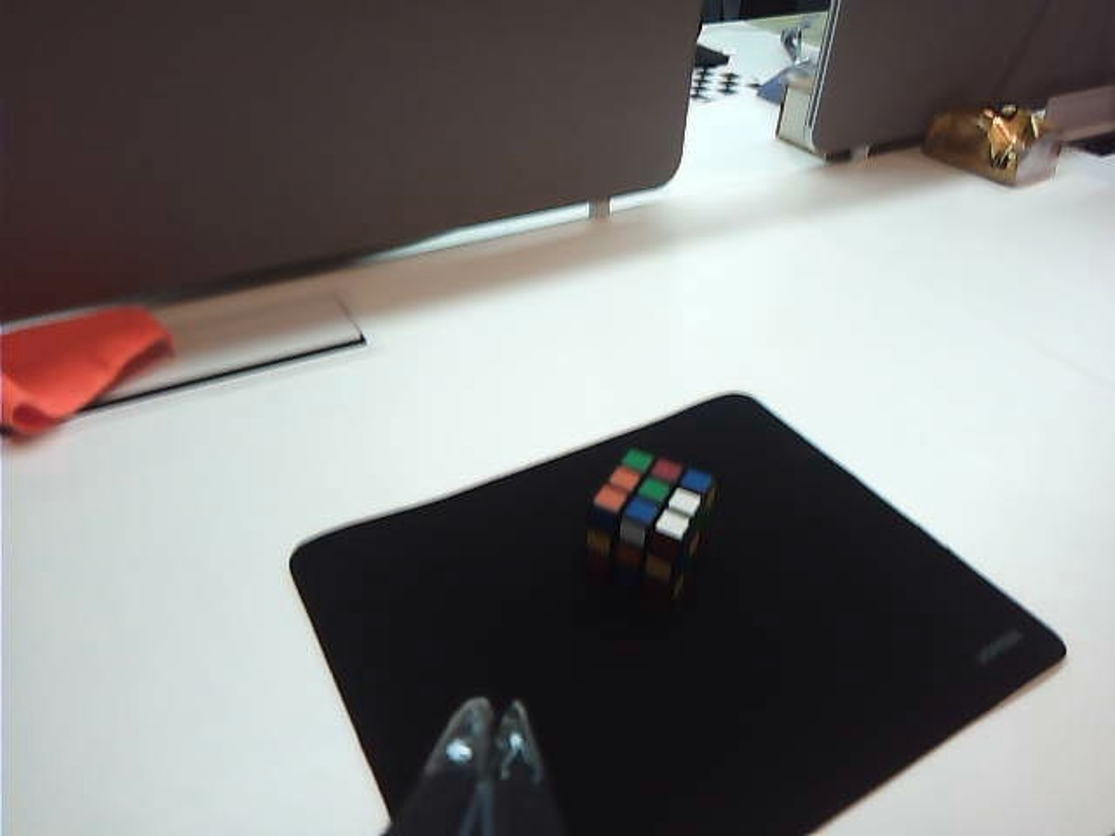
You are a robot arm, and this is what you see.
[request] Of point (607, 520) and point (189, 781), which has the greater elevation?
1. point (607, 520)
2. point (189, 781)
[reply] 1
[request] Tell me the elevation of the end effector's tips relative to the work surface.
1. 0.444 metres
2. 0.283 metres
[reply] 2
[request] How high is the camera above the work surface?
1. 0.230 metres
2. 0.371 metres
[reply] 2
